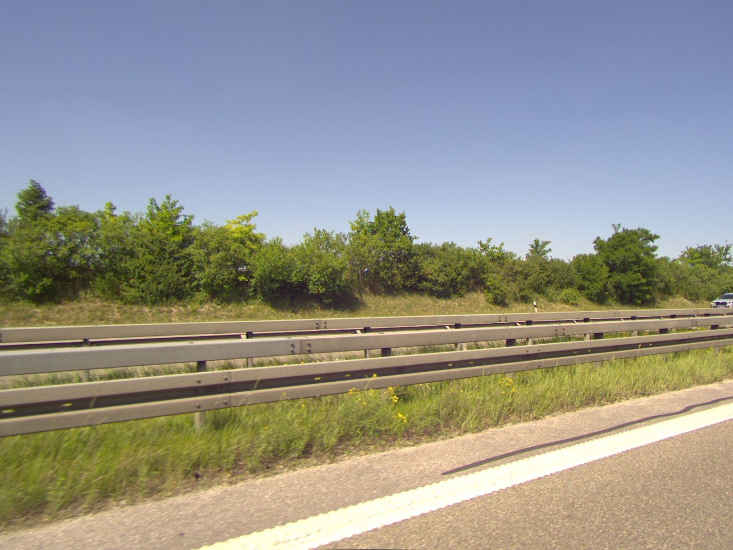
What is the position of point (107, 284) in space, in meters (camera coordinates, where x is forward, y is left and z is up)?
(27.48, 15.64, -0.59)

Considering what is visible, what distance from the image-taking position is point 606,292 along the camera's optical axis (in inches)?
2081

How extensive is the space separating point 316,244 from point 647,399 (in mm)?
30141

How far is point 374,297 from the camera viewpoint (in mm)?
36450

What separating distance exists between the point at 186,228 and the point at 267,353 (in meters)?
29.5

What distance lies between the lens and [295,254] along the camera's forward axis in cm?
3336

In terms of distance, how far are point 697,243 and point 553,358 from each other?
3314 inches

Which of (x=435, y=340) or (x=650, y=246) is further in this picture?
(x=650, y=246)

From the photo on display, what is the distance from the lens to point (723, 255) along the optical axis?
75.1 meters

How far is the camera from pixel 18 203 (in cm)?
2755

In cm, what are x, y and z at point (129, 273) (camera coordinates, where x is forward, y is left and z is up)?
(2792, 1455, 6)

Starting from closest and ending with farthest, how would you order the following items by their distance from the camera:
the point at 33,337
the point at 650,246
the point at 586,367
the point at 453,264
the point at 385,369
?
the point at 385,369 < the point at 33,337 < the point at 586,367 < the point at 453,264 < the point at 650,246

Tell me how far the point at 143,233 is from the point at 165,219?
196cm

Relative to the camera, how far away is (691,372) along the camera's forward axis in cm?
693

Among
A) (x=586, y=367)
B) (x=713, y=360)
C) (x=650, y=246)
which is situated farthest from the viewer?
(x=650, y=246)

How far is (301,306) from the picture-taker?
107ft

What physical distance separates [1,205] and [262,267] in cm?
1491

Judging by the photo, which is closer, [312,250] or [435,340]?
[435,340]

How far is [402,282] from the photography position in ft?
131

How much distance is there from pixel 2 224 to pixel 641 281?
5973 centimetres

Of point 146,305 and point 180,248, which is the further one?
point 180,248

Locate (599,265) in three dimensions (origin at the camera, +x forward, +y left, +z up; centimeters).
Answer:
(4911, -2566, 98)

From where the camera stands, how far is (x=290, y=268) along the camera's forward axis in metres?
31.8
